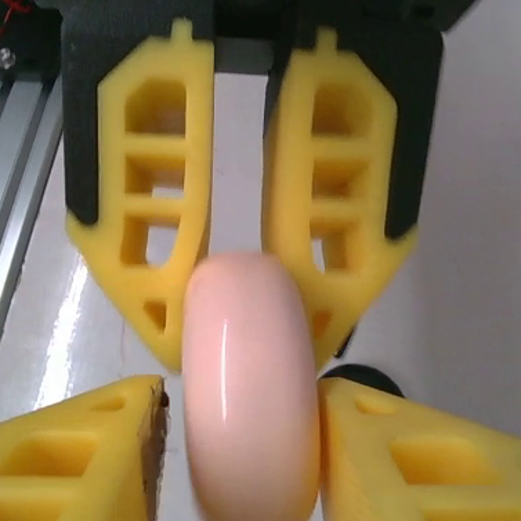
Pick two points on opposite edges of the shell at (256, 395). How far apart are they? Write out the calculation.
Real size ≈ 1.9 cm
Edges: (185, 398), (317, 394)
Size in the image = √((317 − 185)² + (398 − 394)²) = 132 px
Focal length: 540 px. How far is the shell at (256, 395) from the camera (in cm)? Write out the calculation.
Distance from the camera = focal length × real size ÷ size in the image = 540 × 1.9 ÷ 132 = 7.8 cm
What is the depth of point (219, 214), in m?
0.330
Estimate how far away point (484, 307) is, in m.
0.298
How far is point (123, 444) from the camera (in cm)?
6.8
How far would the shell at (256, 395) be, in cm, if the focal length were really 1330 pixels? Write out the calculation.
Distance from the camera = focal length × real size ÷ size in the image = 1330 × 1.9 ÷ 132 = 19.1 cm
